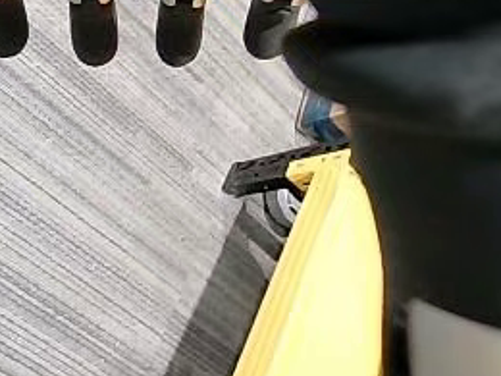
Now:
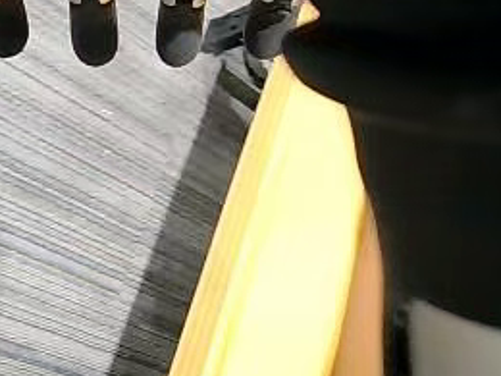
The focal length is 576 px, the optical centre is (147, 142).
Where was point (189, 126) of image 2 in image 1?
[205, 264]
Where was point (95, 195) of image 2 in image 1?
[105, 328]
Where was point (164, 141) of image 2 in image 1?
[179, 278]
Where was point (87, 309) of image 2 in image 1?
out of view
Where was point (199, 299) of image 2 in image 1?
out of view
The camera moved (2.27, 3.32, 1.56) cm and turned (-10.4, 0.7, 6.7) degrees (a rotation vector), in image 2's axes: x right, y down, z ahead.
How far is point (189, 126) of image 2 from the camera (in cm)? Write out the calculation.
Match in image 1: (205, 264)
Lens distortion: small
Without the rotation = (205, 264) rotated by (10.4, -0.7, -6.7) degrees = (204, 151)
Shift in y = 151 - 126 = 25 px
Pixels from centre = 151 - 142 = 9 px
Depth = (focal length · move down - pixels from centre · move ahead) / shift = (576 · 3.32 - 9 · 1.56) / 25 = (1912.32 - 14.04) / 25 = 1898.28 / 25 = 75.9 cm
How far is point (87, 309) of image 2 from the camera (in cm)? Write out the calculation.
Match in image 1: out of view, so can't triangulate
Depth ≈ 65.7 cm
